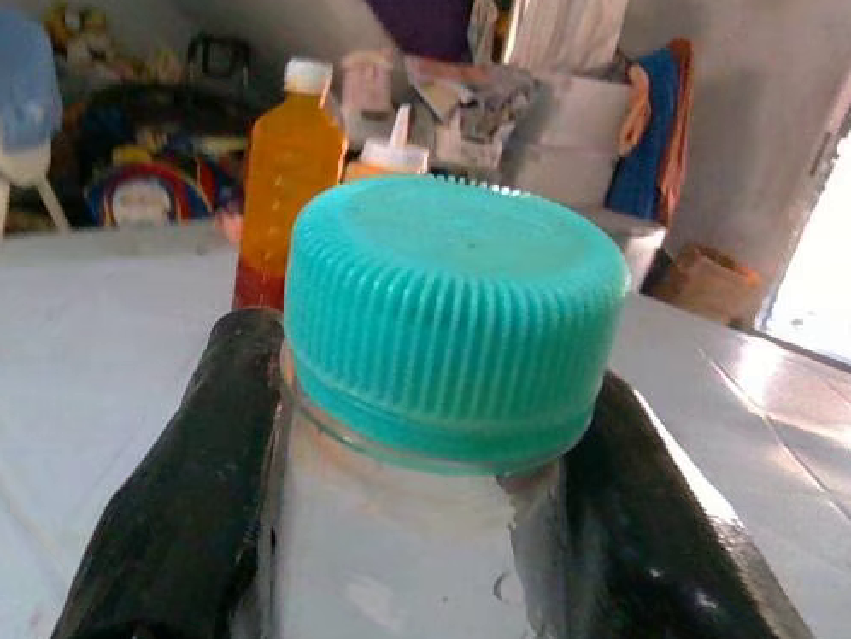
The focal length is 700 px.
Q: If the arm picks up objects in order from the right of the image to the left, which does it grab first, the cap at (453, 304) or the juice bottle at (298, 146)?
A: the cap
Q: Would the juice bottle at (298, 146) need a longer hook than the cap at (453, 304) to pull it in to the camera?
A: yes
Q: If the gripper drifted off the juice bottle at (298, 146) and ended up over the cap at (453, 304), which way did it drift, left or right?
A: right
